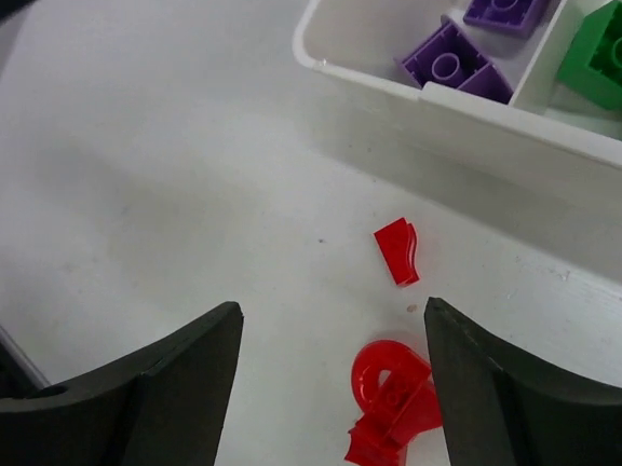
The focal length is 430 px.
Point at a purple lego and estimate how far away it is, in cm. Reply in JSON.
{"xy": [508, 13], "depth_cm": 21.1}
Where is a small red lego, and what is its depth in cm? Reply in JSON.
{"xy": [400, 405], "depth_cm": 21.2}
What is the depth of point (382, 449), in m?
0.215
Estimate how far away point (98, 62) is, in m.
0.386
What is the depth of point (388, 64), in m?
0.222
